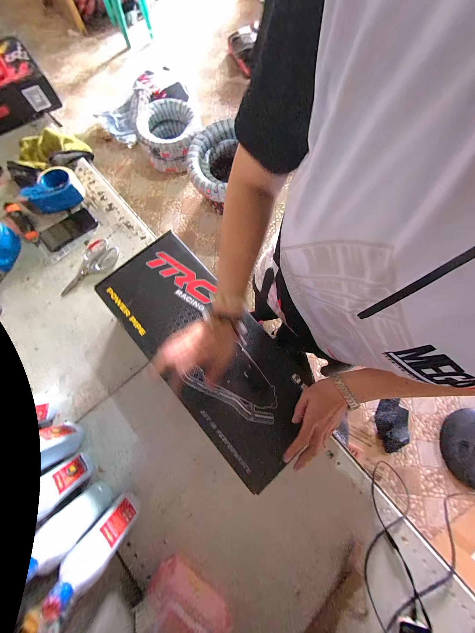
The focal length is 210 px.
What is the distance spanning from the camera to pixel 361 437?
122.1 cm

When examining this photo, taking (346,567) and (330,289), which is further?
(346,567)

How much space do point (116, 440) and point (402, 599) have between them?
737 millimetres

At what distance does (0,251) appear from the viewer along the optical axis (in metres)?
0.584

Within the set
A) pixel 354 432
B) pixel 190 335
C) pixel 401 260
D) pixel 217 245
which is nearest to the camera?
pixel 401 260

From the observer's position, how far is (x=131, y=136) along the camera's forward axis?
5.493 ft

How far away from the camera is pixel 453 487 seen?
1177 mm

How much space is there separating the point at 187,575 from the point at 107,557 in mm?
190

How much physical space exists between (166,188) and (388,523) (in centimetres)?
212.3

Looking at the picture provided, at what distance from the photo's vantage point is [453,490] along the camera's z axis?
1.165 metres

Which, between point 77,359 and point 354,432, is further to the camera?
point 354,432

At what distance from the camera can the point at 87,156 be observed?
731 millimetres

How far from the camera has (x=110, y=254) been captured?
61.8 cm

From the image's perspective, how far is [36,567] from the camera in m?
0.304

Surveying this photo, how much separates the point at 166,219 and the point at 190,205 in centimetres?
22.0

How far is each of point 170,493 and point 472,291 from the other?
2.113ft

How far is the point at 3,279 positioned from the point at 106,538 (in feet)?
2.370

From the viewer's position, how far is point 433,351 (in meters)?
0.164

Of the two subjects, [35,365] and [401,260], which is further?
[35,365]

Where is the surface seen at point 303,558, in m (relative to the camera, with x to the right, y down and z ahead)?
(0.177, 0.650, 0.551)

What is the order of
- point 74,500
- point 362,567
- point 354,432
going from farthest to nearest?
point 354,432, point 362,567, point 74,500

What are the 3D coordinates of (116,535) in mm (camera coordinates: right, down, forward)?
(-226, 410, 384)

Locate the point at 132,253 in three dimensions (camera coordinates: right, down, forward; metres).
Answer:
(-0.325, -0.193, 0.634)
